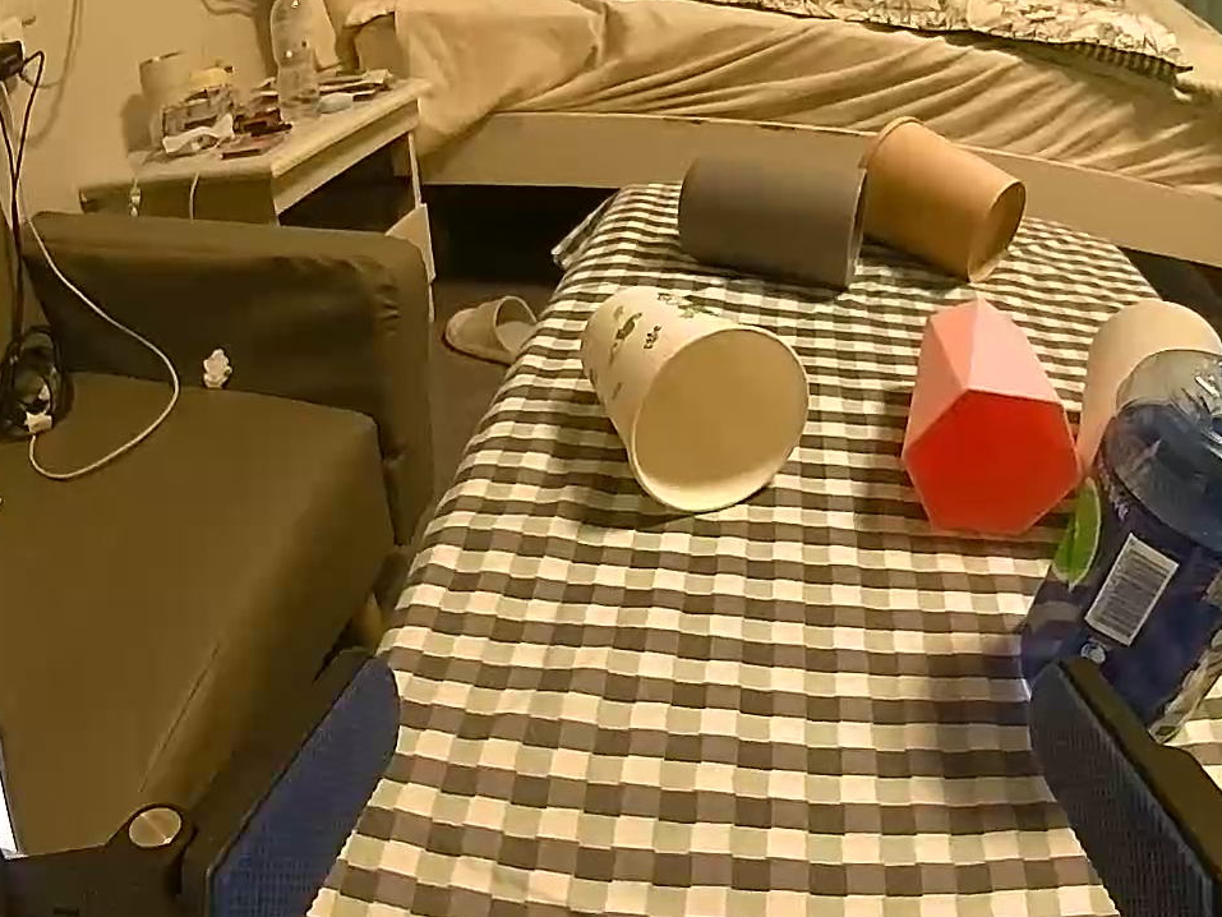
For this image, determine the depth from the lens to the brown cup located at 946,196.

43.9 centimetres

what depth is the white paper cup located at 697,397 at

27.6 centimetres

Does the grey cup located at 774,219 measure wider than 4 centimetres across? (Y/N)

Y

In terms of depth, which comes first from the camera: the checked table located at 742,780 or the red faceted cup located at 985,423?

The checked table

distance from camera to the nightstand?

80.5 centimetres

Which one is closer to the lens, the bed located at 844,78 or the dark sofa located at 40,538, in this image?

The dark sofa

